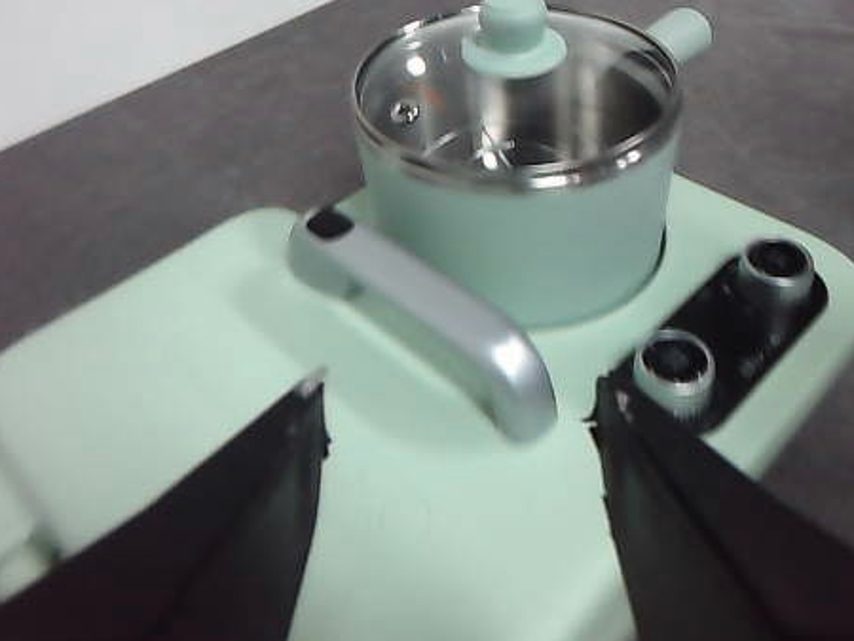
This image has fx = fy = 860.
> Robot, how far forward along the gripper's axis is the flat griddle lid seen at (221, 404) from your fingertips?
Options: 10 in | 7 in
7 in
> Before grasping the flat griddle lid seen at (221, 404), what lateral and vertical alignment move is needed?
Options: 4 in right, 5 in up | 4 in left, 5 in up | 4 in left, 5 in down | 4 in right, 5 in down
4 in left, 5 in down
